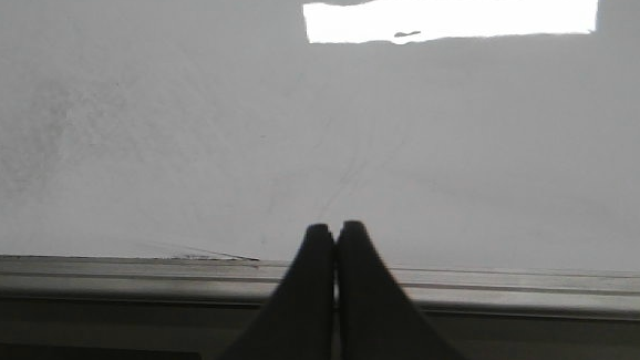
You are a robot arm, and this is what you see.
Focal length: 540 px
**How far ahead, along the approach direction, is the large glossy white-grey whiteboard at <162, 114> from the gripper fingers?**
To be level with the large glossy white-grey whiteboard at <162, 114>, the gripper must still advance 8.2 in.

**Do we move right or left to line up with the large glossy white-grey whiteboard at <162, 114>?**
Horizontally, the large glossy white-grey whiteboard at <162, 114> is offset from the gripper to the left.

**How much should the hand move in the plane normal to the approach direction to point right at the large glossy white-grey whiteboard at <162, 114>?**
Aligning the claw with the large glossy white-grey whiteboard at <162, 114> in the gripper's own frame takes 4.0 in left and 1.7 in down.

